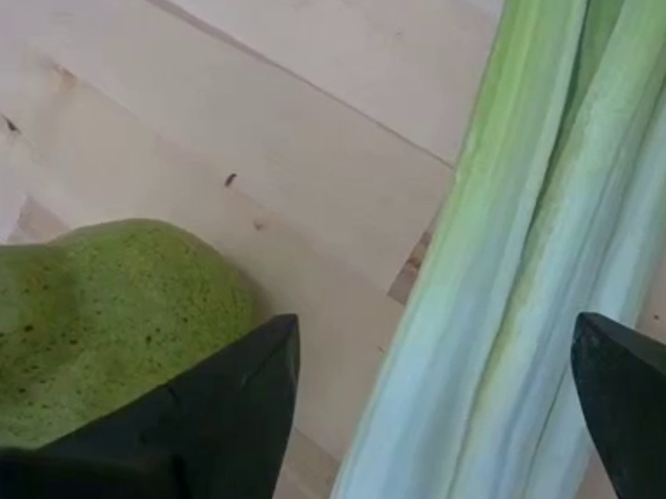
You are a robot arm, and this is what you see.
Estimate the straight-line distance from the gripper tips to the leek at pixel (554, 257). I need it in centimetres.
The separation between the fingertips and the leek at pixel (554, 257) measures 3.4 centimeters.
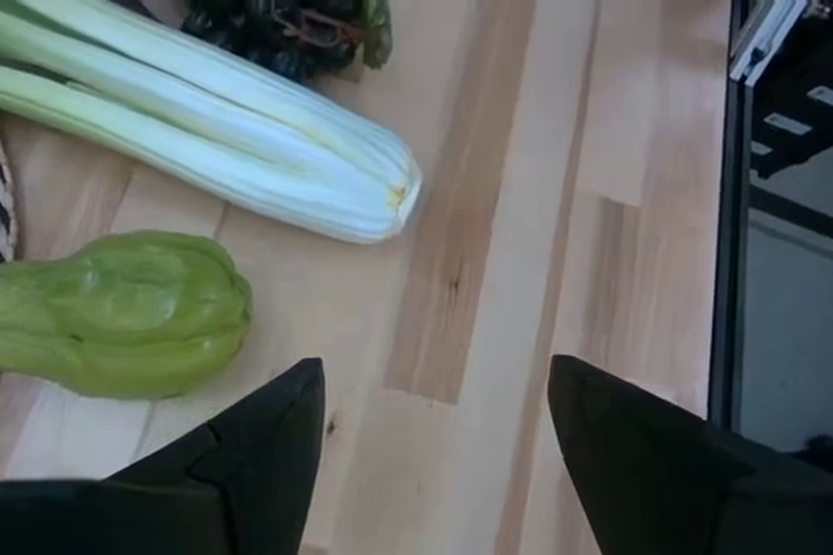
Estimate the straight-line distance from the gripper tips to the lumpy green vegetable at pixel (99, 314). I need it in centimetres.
The separation between the fingertips and the lumpy green vegetable at pixel (99, 314) measures 12.4 centimeters.
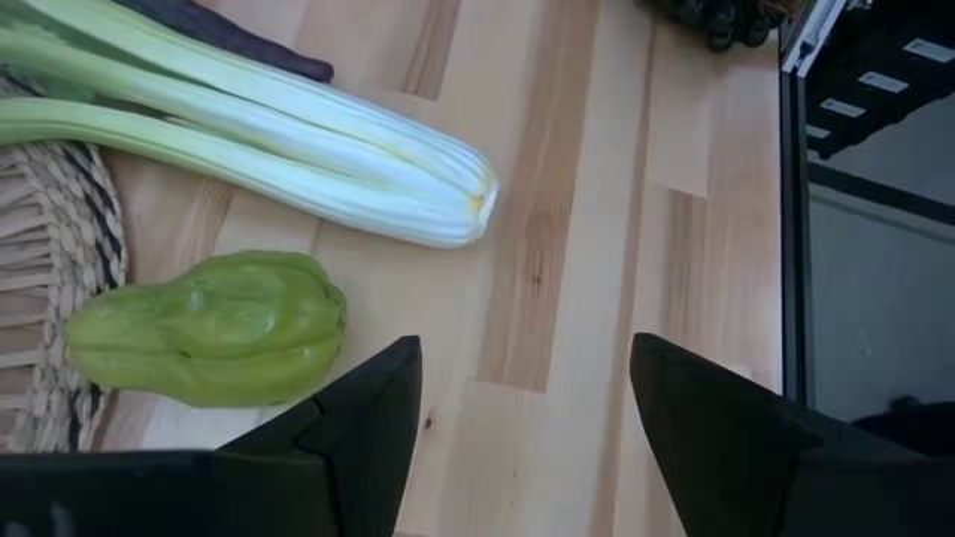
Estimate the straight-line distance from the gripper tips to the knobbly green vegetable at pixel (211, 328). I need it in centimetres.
The separation between the fingertips and the knobbly green vegetable at pixel (211, 328) measures 12.5 centimeters.
